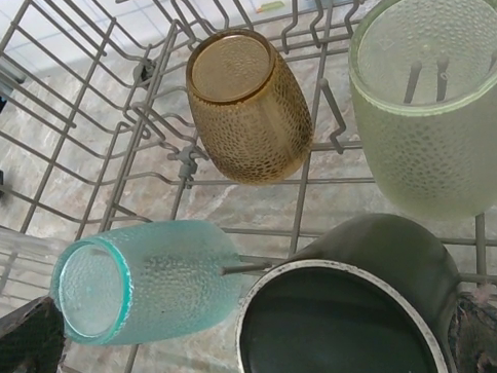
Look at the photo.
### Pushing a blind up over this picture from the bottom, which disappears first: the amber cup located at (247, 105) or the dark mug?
The dark mug.

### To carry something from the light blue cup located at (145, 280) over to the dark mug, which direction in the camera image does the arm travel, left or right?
Right.

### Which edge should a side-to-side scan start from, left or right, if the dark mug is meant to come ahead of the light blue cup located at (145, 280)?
Right.

